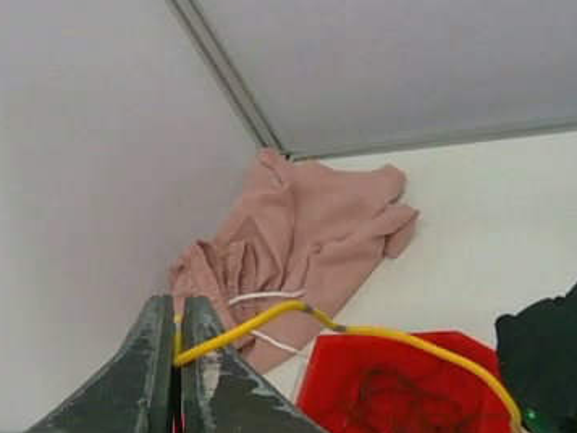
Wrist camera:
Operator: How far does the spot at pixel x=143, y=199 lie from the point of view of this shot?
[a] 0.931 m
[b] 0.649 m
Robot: a
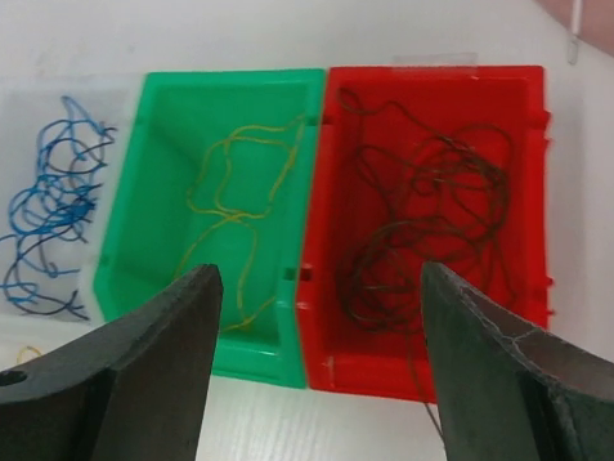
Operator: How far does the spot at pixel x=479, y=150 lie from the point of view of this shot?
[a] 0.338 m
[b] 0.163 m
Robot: a
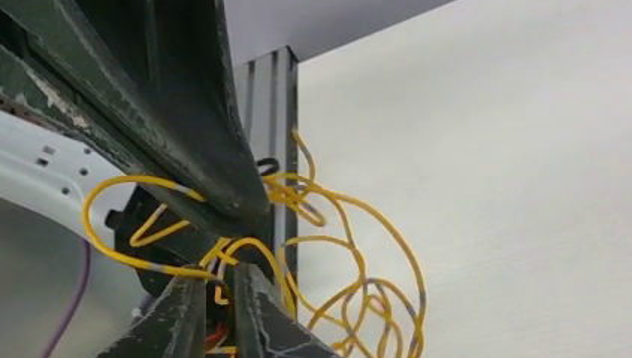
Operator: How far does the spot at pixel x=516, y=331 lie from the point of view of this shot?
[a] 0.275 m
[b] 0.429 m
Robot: b
